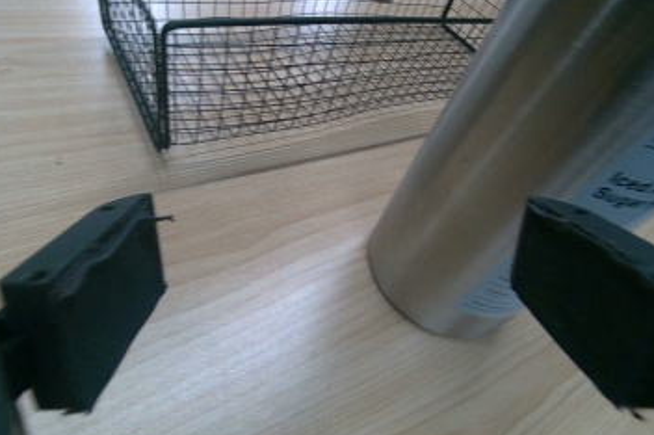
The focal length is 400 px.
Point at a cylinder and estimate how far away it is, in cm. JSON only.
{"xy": [584, 82], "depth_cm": 11.1}
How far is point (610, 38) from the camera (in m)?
0.104
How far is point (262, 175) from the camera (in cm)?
24.8
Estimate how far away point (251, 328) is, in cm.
18.5
